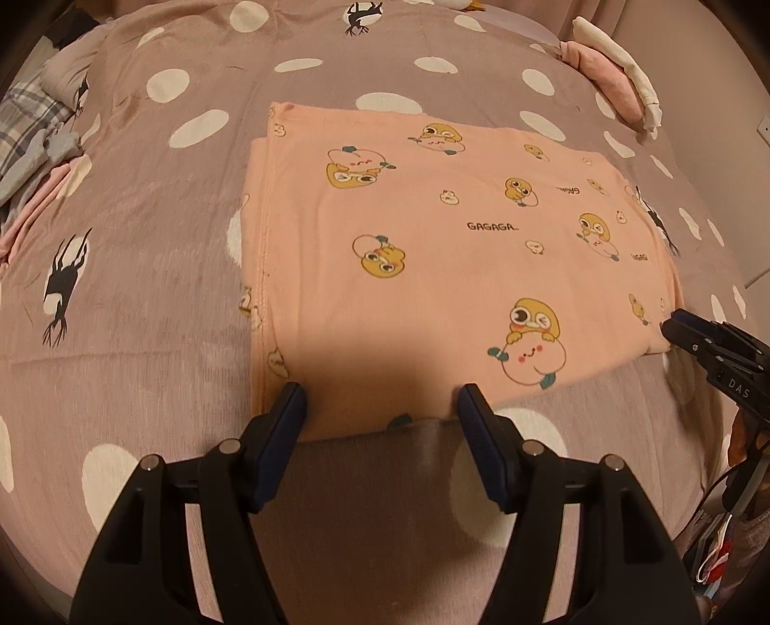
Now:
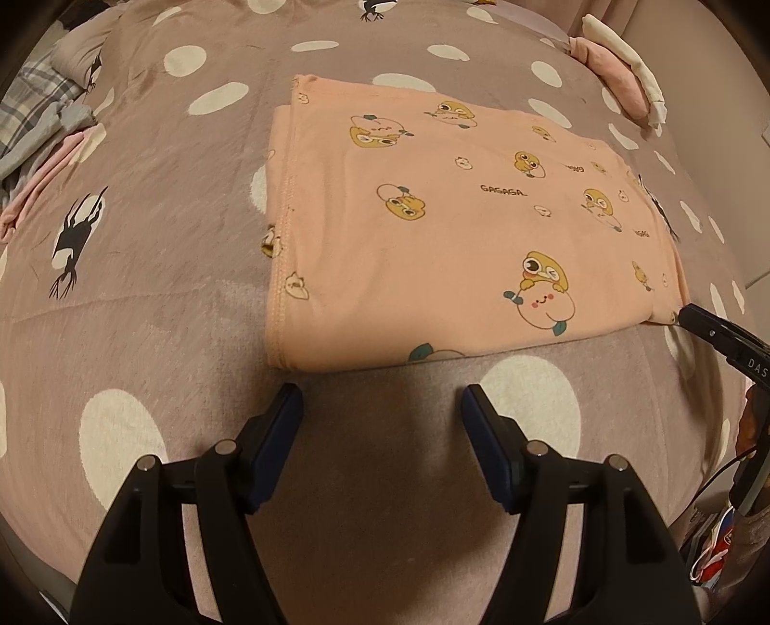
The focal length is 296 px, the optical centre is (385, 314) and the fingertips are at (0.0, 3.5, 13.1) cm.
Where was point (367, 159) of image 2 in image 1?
[344, 203]
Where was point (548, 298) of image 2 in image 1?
[536, 350]
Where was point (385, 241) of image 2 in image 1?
[361, 307]
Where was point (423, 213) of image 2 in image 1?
[402, 267]
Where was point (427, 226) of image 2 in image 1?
[406, 281]
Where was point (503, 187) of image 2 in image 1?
[492, 222]
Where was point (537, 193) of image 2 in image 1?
[529, 226]
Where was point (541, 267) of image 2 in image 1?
[530, 316]
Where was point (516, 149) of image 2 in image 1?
[506, 175]
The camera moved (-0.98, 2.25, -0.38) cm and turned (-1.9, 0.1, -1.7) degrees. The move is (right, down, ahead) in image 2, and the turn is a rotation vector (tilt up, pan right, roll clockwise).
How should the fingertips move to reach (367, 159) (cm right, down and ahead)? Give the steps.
In image 1: (344, 203)
Lens distortion: too large to triangulate
Depth by eye ~ 15.9 cm
Right of the camera ~ -1.1 cm
Down from the camera ~ -9.3 cm
From the fingertips = (right, down, depth) - fingertips = (-1.1, -9.3, 15.9) - (0.0, 3.5, 13.1) = (-1.1, -12.8, 2.8) cm
Between the fingers? no
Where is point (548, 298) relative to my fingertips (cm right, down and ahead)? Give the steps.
In image 1: (536, 350)
Lens distortion: too large to triangulate
Depth by eye ~ 13.6 cm
Right of the camera ~ 8.4 cm
Down from the camera ~ -0.8 cm
From the fingertips = (right, down, depth) - fingertips = (8.4, -0.8, 13.6) - (0.0, 3.5, 13.1) = (8.4, -4.3, 0.5) cm
Between the fingers? no
